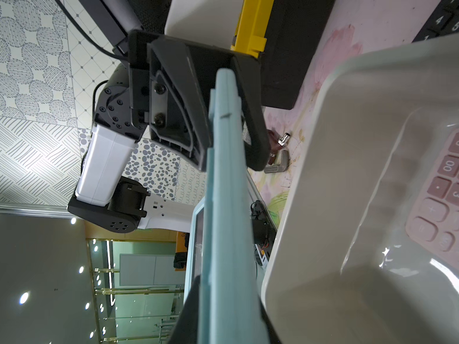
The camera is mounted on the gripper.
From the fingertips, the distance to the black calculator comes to 0.327 m.
